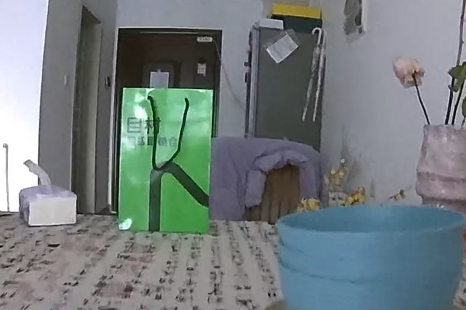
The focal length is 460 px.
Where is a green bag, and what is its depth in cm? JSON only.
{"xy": [165, 126], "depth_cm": 88.6}
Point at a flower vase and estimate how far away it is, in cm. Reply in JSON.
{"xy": [447, 171], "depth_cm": 86.0}
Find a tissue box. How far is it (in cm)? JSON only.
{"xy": [40, 204], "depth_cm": 89.3}
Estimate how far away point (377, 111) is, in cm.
234.3
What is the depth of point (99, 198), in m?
4.971
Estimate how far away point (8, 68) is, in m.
2.986
